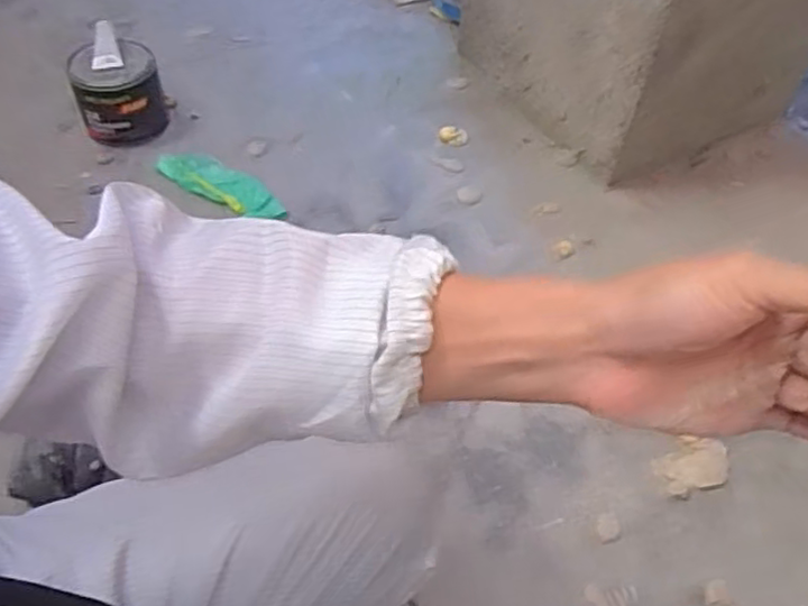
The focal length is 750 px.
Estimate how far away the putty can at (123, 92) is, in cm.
138.3
